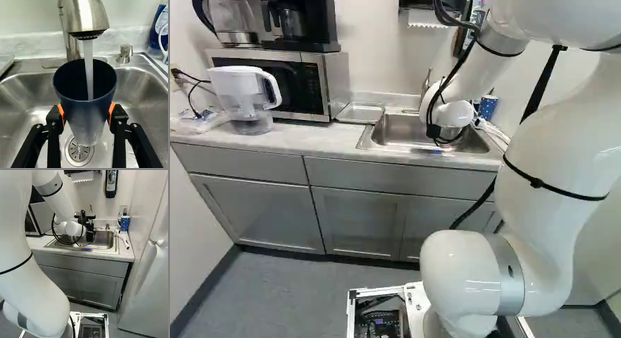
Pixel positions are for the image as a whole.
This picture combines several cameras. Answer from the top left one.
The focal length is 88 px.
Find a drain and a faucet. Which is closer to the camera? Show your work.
Drain: at (79, 151), depth: about 33.4 cm
Faucet: at (88, 13), depth: about 8.9 cm
Compare the depths: 8.9 < 33.4
Closer: faucet
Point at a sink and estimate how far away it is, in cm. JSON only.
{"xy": [19, 103], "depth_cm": 35.9}
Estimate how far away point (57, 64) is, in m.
0.35
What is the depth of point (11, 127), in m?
0.32
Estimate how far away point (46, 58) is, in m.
0.39
